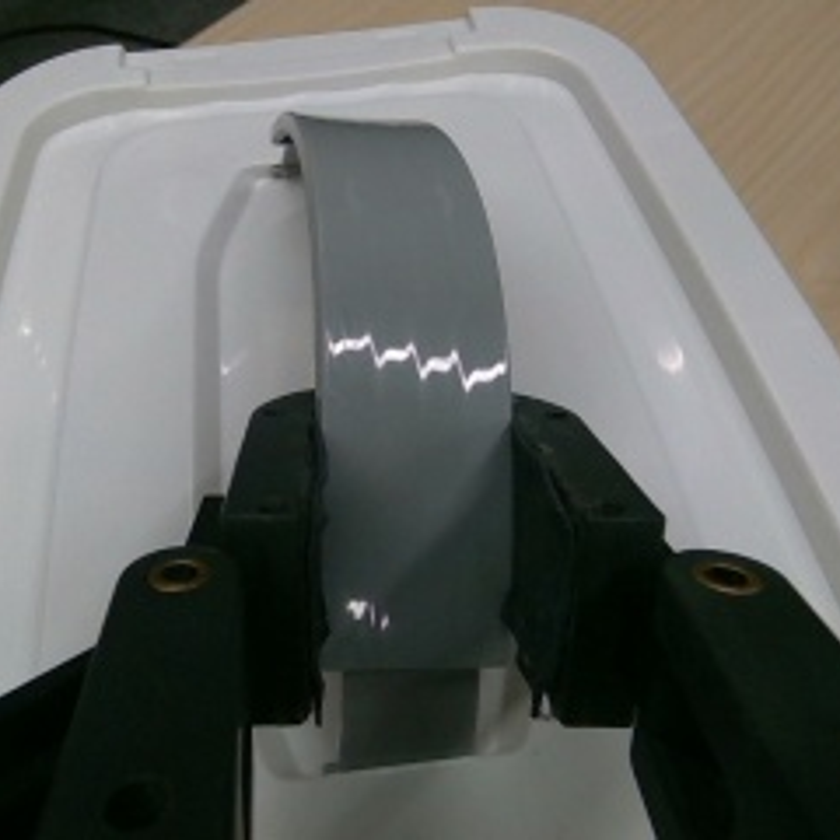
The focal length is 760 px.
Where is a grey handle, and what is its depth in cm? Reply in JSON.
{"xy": [411, 404], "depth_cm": 9.8}
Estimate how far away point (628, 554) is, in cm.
7.5
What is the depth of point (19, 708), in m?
0.07
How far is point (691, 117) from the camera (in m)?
0.40
